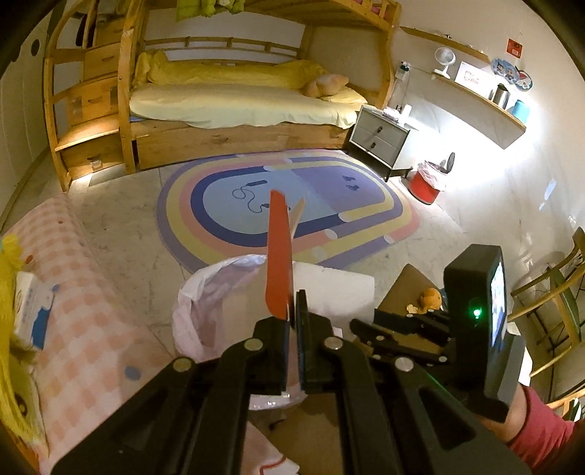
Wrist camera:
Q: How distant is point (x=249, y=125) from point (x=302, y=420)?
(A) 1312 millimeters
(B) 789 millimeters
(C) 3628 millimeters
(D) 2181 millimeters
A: A
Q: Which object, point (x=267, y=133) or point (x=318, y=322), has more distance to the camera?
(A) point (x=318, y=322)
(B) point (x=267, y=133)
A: B
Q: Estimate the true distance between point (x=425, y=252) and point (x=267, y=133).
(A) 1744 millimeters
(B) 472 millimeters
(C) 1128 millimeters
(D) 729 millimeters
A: C
